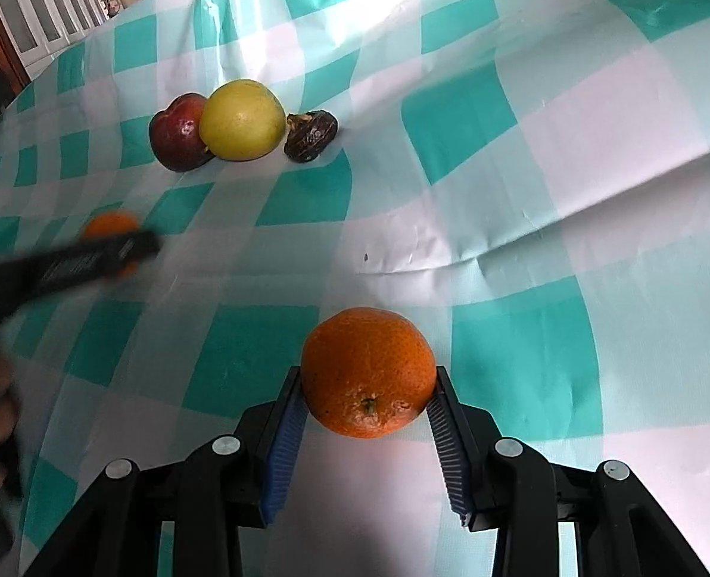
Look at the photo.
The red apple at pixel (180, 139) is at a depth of 0.255 meters.
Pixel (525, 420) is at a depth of 0.113 meters.
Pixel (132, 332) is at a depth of 0.184 meters.
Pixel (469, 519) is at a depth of 0.063 meters.
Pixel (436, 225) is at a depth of 0.163 meters.
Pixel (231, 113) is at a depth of 0.220 meters.
